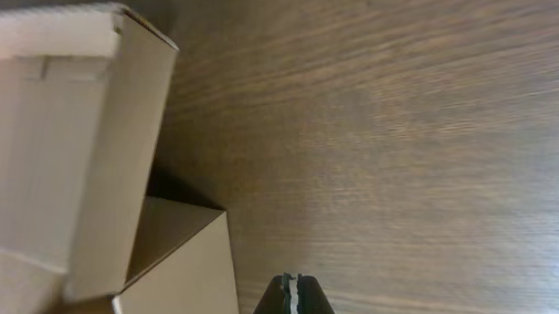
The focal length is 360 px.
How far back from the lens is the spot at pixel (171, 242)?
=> 9.1 inches.
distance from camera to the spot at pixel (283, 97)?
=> 8.7 inches.
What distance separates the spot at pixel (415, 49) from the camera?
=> 7.0 inches.
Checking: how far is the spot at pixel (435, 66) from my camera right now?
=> 6.9 inches.
